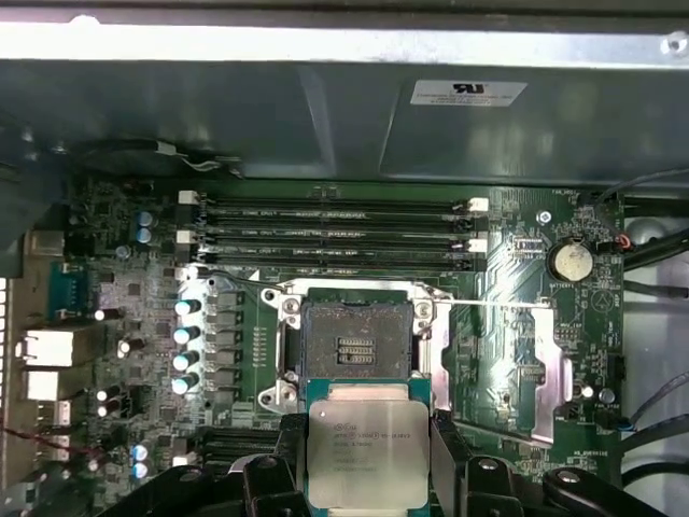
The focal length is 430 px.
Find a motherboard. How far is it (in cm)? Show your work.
Position in the image: (238, 293)
Opposite edges: (92, 343), (621, 332)
Apparent size = √((621 − 92)² + (343 − 332)²) = 529 px
Physical size ≈ 28.2 cm
Distance = focal length × physical size ÷ apparent size = 430 × 28.2 ÷ 529 = 22.9 cm
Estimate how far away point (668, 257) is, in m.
0.245
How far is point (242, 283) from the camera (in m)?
0.231
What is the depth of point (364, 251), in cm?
22.9
